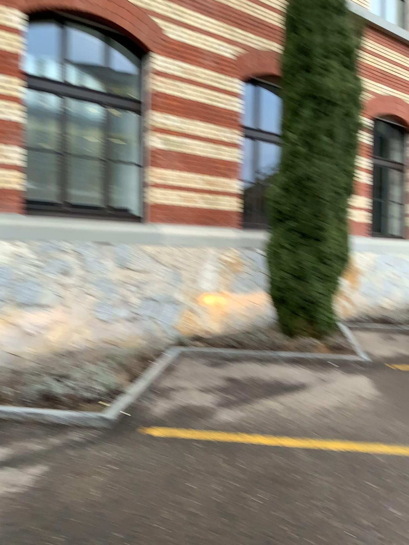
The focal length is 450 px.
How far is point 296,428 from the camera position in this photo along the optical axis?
3.48 meters

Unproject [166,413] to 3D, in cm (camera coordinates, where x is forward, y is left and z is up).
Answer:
(378, 31, -123)

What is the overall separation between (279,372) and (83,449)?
2.30 metres

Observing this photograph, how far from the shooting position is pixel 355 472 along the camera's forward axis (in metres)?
2.82

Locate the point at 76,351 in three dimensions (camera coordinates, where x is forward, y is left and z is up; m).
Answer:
(4.89, 1.38, -0.92)

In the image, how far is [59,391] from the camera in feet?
12.6

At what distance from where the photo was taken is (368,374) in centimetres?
482

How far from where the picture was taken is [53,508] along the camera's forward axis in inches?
93.7

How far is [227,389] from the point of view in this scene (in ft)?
14.3

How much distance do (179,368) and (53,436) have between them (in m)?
1.69

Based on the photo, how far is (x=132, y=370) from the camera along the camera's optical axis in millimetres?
4570

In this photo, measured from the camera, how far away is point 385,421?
3.77m

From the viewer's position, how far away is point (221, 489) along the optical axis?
2.61m

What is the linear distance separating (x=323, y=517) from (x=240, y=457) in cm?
78

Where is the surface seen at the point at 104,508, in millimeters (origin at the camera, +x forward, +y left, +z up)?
(2359, 519, -1267)
